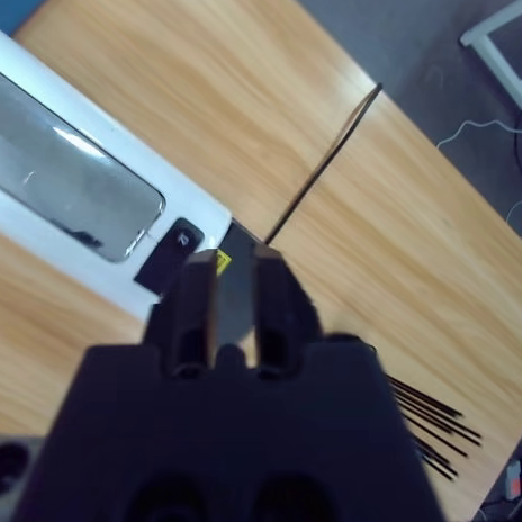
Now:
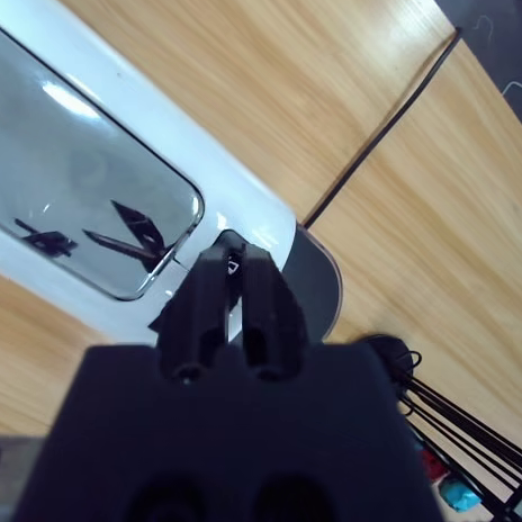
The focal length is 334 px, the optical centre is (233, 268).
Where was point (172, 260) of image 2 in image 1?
[146, 234]
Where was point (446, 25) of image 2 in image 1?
[367, 83]
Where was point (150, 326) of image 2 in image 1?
[134, 281]
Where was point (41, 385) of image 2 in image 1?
[47, 383]
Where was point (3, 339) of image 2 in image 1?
[17, 342]
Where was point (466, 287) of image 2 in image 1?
[412, 290]
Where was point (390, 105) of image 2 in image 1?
[328, 145]
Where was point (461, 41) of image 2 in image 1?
[382, 93]
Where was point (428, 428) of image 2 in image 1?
hidden
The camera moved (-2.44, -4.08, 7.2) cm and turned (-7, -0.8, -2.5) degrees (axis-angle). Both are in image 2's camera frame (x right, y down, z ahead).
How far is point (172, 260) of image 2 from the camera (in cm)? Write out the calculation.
Match in image 1: (146, 234)
Lens distortion: small
Without the rotation = (146, 234) rotated by (7, 0.8, 2.5) degrees = (152, 188)
Disparity in y = 188 - 260 = -72 px
Pixels from centre = 188 - 268 = -80 px
Depth = (focal length * move down - pixels from centre * move ahead) / disparity = (334 * (-4.08) - (-80) * 7.2) / (-72) = (-1362.72 - (-576)) / (-72) = -786.72 / (-72) = 10.9 cm
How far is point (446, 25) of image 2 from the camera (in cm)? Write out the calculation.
Match in image 1: (367, 83)
Lens distortion: too large to triangulate
Depth by eye: about 35.2 cm
